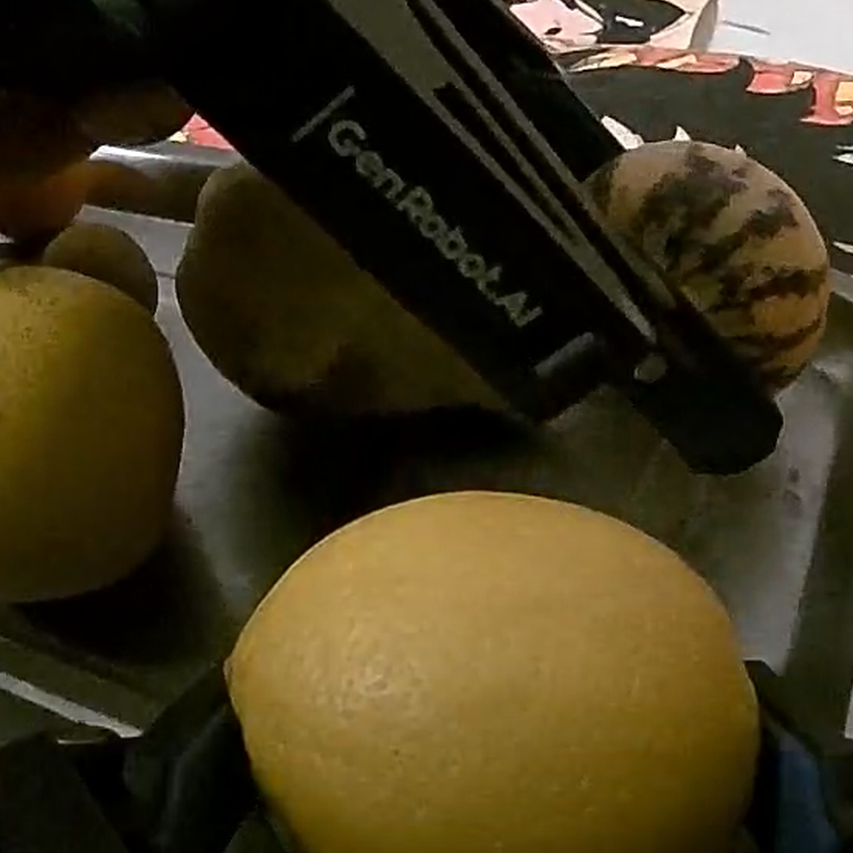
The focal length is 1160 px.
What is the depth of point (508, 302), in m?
0.141
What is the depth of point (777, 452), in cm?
22.4
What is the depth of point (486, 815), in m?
0.099
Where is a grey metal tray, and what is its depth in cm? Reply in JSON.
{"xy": [819, 551], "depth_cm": 20.3}
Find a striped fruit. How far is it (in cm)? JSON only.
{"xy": [708, 215], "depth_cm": 19.6}
